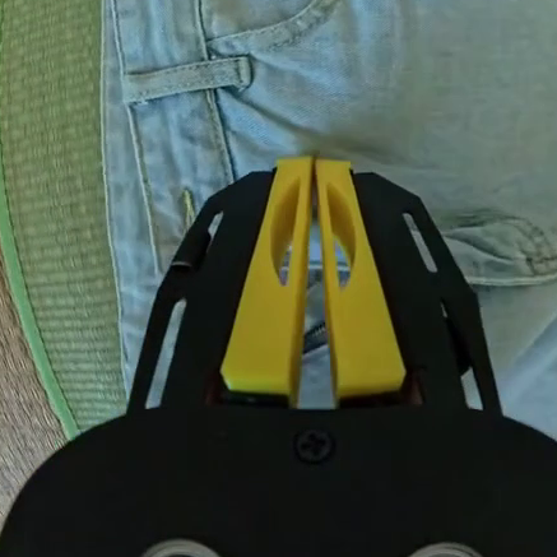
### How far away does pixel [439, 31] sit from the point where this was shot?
14.1 centimeters

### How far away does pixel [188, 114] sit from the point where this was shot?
16.0 centimeters

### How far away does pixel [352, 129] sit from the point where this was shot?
16.6 centimeters

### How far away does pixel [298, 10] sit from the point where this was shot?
13.9 centimeters

